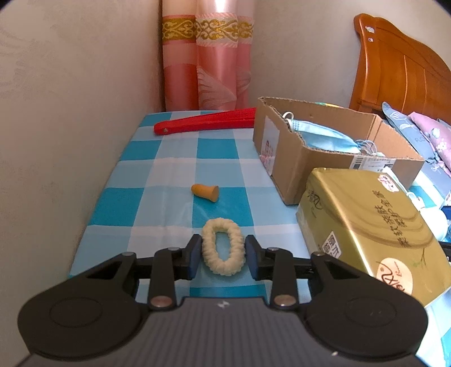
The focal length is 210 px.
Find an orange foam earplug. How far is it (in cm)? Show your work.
Position in the image: (205, 192)
Edges: (191, 191), (218, 194)
Size in pixels = √((218 − 191)² + (194 − 191)²) = 27 px
Physical size ≈ 2.7 cm
Depth = focal length × physical size / size in pixels = 210 × 2.7 / 27 = 21.0 cm
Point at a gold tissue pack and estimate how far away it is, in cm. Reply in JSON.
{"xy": [364, 226], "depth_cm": 10.6}
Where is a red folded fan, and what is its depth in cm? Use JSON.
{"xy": [206, 124], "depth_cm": 32.2}
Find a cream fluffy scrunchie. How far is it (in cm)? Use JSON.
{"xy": [207, 248], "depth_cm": 14.1}
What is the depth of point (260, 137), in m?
0.259
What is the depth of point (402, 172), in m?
0.193
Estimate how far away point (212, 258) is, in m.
0.139
